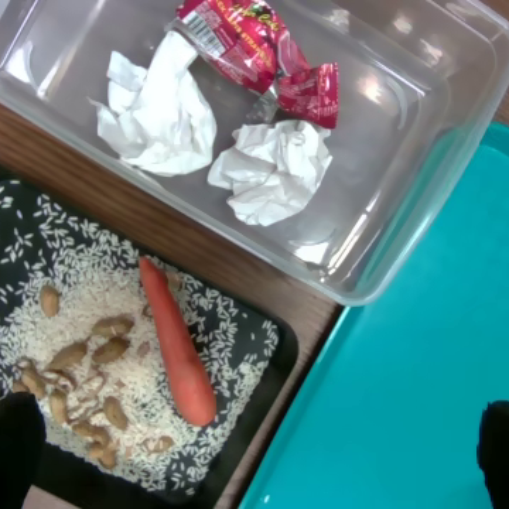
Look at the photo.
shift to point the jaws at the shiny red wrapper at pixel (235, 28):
Left 20 millimeters; up 74 millimeters
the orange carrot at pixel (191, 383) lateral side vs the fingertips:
Left
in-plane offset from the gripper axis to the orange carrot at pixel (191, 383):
Left 51 millimeters; down 154 millimeters
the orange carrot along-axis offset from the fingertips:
184 millimeters
